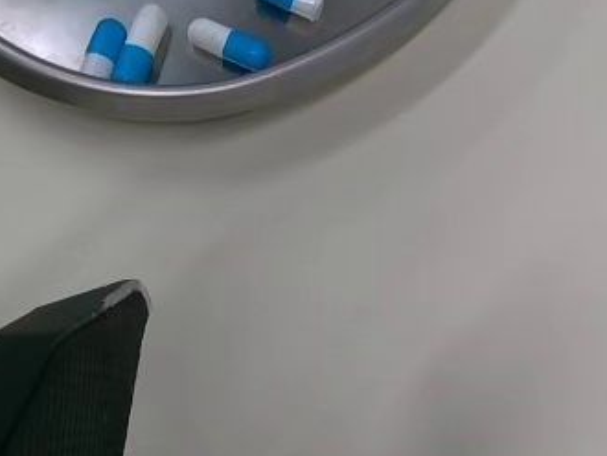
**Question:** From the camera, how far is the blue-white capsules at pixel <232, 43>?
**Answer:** The blue-white capsules at pixel <232, 43> lies at roughly 178 millimeters from the camera.

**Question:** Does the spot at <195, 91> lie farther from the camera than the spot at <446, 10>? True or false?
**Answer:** false

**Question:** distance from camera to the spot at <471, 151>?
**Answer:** Looking through the camera, the spot at <471, 151> is about 182 millimeters away.

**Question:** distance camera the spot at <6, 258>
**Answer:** The range from the camera to the spot at <6, 258> is 158 millimeters.

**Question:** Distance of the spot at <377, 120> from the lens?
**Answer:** Relative to the camera, the spot at <377, 120> sits at a depth of 184 millimeters.

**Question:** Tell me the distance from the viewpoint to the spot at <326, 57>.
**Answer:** The spot at <326, 57> is at a depth of 163 millimeters.

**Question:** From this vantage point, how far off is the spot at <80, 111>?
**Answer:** The distance from the camera to the spot at <80, 111> is 175 millimeters.

